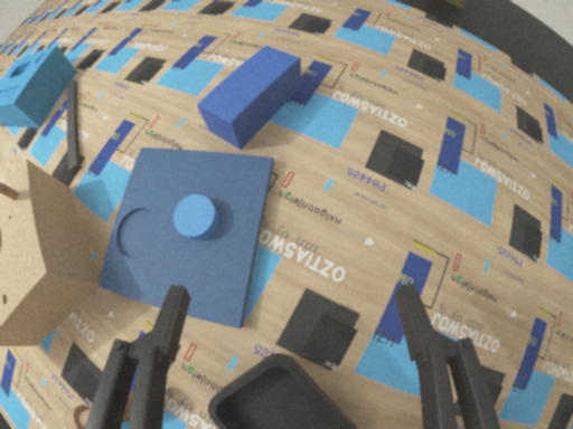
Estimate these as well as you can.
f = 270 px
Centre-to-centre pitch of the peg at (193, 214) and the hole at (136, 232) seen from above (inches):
2.2
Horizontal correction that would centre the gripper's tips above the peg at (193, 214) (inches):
3.6
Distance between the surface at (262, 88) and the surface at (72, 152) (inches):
8.7
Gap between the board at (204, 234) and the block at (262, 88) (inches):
0.3
